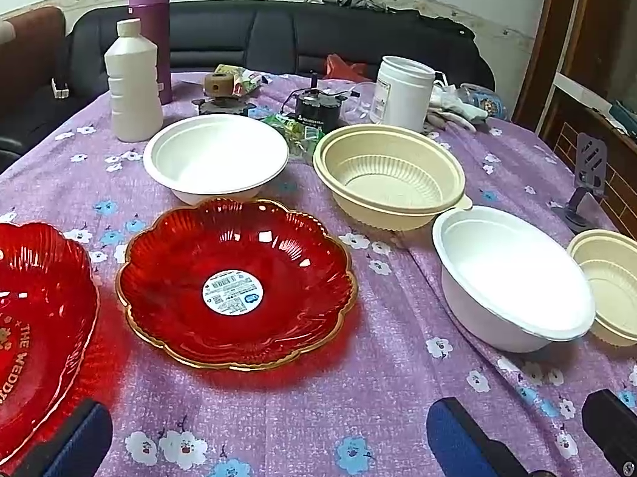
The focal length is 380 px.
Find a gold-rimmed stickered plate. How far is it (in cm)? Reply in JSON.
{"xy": [234, 282], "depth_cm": 27.9}
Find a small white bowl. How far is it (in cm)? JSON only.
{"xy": [215, 156], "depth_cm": 36.6}
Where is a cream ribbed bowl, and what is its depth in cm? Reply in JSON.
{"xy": [390, 183], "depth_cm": 37.3}
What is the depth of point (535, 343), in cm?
20.4
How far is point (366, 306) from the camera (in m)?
0.269
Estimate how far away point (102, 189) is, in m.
0.353
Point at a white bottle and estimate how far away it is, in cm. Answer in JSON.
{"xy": [132, 81], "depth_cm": 37.9}
